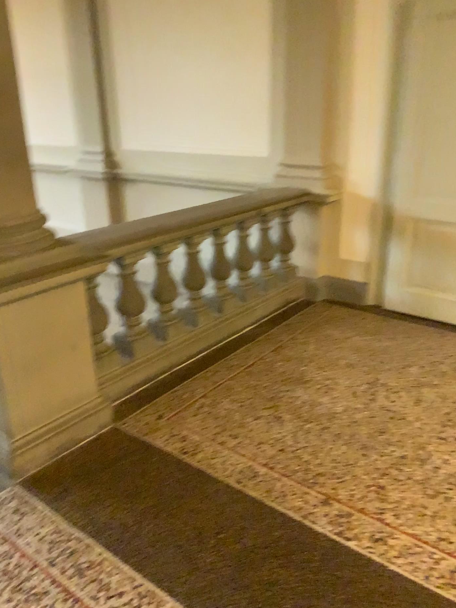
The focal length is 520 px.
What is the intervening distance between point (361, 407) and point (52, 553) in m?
1.66

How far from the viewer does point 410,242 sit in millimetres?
3881

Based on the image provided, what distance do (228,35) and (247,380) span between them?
3027 millimetres

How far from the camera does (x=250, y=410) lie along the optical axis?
2823mm

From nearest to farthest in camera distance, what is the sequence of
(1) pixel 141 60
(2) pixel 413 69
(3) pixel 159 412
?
(3) pixel 159 412
(2) pixel 413 69
(1) pixel 141 60

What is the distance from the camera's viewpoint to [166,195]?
4.93 metres

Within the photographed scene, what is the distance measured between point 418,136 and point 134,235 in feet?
7.10

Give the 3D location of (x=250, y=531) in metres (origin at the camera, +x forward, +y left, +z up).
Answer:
(2.03, -0.09, -0.88)

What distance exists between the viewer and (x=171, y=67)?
466 cm

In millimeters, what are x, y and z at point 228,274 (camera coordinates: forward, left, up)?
(3748, 0, 211)

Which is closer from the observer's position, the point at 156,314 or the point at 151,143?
the point at 156,314

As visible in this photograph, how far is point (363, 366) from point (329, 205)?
4.82 feet

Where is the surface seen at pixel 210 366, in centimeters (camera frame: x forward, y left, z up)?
(331, 11, -39)

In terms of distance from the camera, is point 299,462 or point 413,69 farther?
point 413,69

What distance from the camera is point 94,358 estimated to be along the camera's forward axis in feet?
9.58

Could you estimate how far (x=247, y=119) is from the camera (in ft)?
14.6

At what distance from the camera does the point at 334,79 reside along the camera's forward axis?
3.88 metres

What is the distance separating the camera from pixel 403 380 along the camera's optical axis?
3062 millimetres

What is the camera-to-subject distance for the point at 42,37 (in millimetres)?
2041

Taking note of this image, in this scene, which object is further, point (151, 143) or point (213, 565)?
point (151, 143)

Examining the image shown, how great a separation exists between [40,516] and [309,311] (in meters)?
2.56

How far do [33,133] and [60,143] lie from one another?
152 mm

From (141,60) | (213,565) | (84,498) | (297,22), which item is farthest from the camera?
(141,60)
